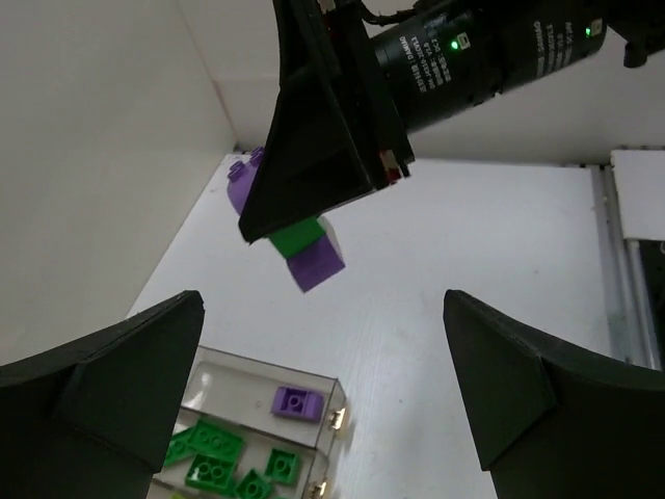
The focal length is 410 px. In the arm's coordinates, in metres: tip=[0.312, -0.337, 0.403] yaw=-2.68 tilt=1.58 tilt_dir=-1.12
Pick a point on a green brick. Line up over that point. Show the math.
Green brick: pixel (292, 239)
Spot straight below the gripper: (395, 492)
Gap right in the picture ≈ -0.029 m
Gap up in the picture ≈ 0.080 m
Picture right, in the arm's axes = (cos(yaw), sin(yaw)) = (cos(-2.68), sin(-2.68)) = (-0.895, -0.445)
Picture up, in the arm's axes = (-sin(yaw), cos(yaw)) = (0.445, -0.895)
Move = gap right × picture right + gap up × picture up = -0.029 × (-0.895, -0.445) + 0.080 × (0.445, -0.895) = (0.062, -0.059) m
Target = tip + move = (0.312, -0.337) + (0.062, -0.059) = (0.374, -0.396) m
Distance to move = √(0.062² + (-0.059)²) = 0.086 m
Lined up before the move (within 0.02 m)? 0.086 ≥ 0.02, so no
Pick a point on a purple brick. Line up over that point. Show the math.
Purple brick: pixel (294, 402)
Spot straight below the gripper: (395, 492)
Gap right in the picture ≈ -0.116 m
Gap up in the picture ≈ 0.102 m
Picture right, in the arm's axes = (cos(yaw), sin(yaw)) = (cos(-2.68), sin(-2.68)) = (-0.895, -0.445)
Picture up, in the arm's axes = (-sin(yaw), cos(yaw)) = (0.445, -0.895)
Move = gap right × picture right + gap up × picture up = -0.116 × (-0.895, -0.445) + 0.102 × (0.445, -0.895) = (0.149, -0.040) m
Target = tip + move = (0.312, -0.337) + (0.149, -0.040) = (0.461, -0.377) m
Distance to move = √(0.149² + (-0.040)²) = 0.154 m
Lined up before the move (within 0.02 m)? 0.154 ≥ 0.02, so no
